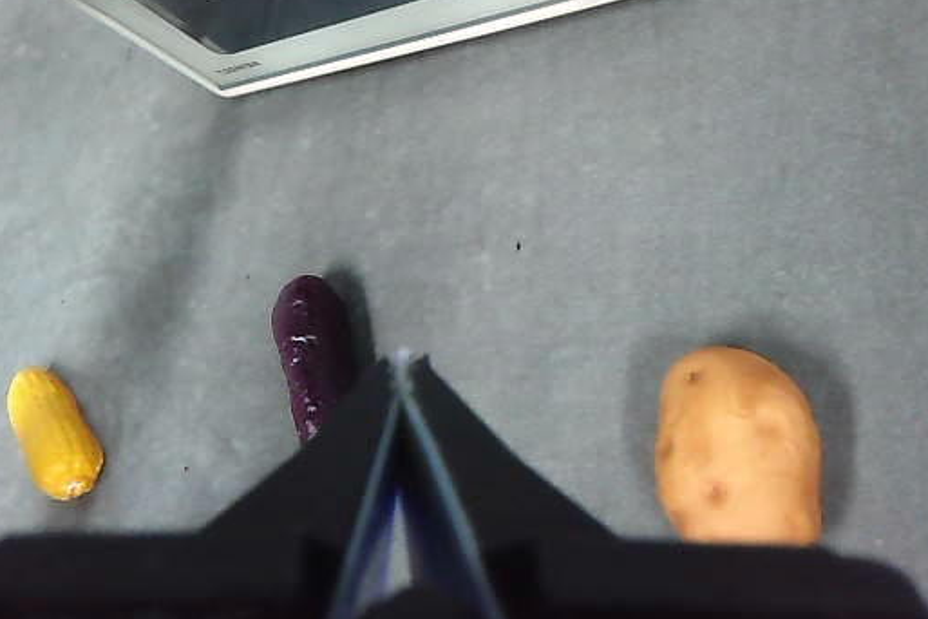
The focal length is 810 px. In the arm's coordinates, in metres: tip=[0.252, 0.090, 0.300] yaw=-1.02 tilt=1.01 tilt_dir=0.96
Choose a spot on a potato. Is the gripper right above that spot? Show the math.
Potato: at (738, 444)
Where the gripper would land: (769, 572)
Error right in the image ≈ 0.008 m, after correcting for the viewing angle (in raw pixels, the point is left of the landing spot)
Error up in the image ≈ 0.041 m
Image right, in the arm's axes = (cos(yaw), sin(yaw)) = (cos(-1.02), sin(-1.02)) = (0.523, -0.852)
Image up, in the arm's axes = (-sin(yaw), cos(yaw)) = (0.852, 0.523)
Move = error right × image right + error up × image up = 0.008 × (0.523, -0.852) + 0.041 × (0.852, 0.523) = (0.039, 0.015) m
Target = tip + move = (0.252, 0.090) + (0.039, 0.015) = (0.291, 0.105) m
Distance to move = √(0.039² + 0.015²) = 0.042 m
Lined up (within 0.02 m)? 0.042 ≥ 0.02, so no
